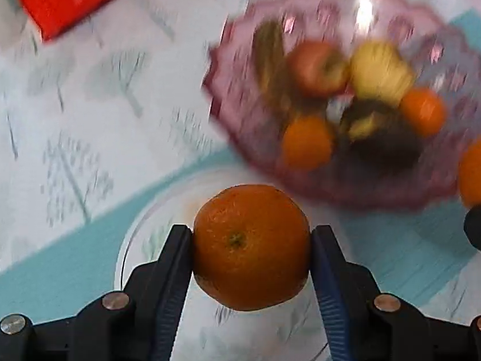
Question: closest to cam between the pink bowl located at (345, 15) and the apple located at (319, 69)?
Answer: apple

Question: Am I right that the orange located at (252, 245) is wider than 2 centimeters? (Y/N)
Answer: Y

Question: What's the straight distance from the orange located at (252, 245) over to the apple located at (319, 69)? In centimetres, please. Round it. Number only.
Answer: 24

